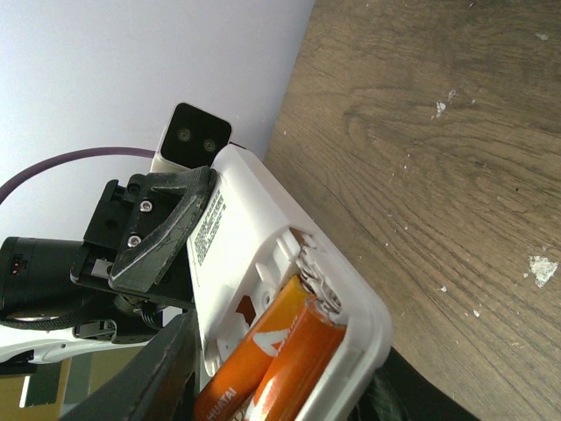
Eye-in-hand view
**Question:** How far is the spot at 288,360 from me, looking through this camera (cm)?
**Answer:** It's 6.6 centimetres away.

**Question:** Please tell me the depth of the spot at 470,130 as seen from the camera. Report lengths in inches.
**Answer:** 11.2 inches.

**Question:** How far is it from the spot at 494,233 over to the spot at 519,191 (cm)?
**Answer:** 3.5 centimetres or so.

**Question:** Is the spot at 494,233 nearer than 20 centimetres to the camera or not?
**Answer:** no

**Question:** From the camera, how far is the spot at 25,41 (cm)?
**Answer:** Looks like 51.1 centimetres.

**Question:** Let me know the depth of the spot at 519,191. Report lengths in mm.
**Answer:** Roughly 245 millimetres from the viewpoint.

